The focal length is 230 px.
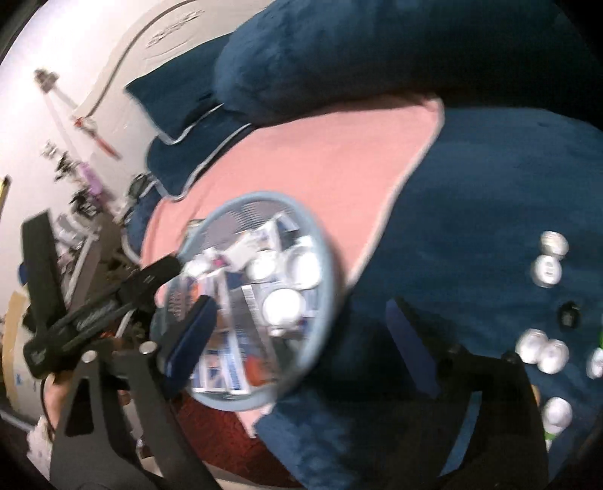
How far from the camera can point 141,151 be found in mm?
699

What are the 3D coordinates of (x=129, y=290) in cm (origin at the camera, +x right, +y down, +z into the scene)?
(-12.1, 3.2, 13.0)

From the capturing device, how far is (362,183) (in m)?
0.319

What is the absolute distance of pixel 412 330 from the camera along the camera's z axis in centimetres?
8.6

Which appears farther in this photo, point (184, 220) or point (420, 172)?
point (184, 220)

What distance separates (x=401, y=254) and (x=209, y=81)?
71.5 cm

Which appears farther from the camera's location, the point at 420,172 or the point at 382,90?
the point at 382,90

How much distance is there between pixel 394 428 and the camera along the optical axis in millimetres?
154

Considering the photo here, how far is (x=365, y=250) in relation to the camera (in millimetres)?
265

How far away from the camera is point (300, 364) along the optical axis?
6.28 inches

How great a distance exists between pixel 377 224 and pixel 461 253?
109 mm

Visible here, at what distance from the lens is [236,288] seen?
0.702 feet

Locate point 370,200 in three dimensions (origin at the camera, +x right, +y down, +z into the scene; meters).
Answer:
(0.092, -0.060, 0.297)

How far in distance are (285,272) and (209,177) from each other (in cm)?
49.5

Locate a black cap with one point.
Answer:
(569, 315)

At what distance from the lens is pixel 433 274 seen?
0.210m

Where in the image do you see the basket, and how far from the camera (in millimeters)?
[328,264], 188 millimeters

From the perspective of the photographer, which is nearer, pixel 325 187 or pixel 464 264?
pixel 464 264

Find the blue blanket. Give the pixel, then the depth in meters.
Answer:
(490, 189), 0.214 meters

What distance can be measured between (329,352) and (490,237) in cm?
21.6
